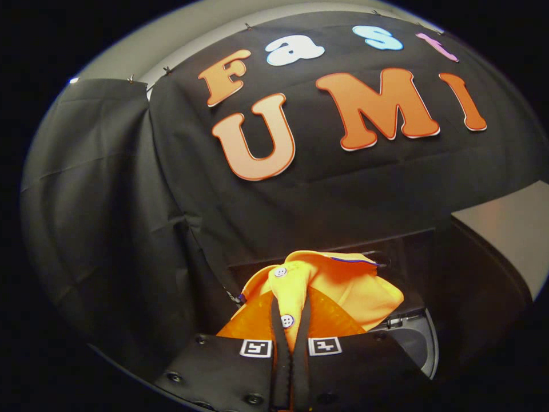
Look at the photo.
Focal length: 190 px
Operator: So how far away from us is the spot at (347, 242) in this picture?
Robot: 677 millimeters
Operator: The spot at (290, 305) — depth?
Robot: 107 millimeters
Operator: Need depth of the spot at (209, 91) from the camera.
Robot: 670 millimeters
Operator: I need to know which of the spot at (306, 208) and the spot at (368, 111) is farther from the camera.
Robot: the spot at (306, 208)
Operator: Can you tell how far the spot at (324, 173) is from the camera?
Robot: 621 millimeters
